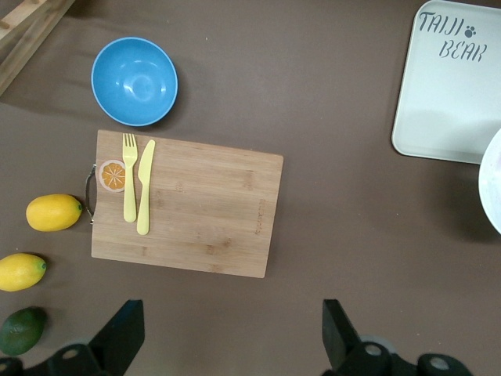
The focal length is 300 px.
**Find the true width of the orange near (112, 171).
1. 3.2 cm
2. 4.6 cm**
2

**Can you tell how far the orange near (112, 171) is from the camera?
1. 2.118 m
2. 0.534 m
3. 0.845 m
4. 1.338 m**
2

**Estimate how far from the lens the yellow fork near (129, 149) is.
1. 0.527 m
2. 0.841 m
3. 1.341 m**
1

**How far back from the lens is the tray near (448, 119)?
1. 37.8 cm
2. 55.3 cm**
2

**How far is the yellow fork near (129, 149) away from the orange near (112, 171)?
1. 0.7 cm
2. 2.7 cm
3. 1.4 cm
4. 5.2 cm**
4

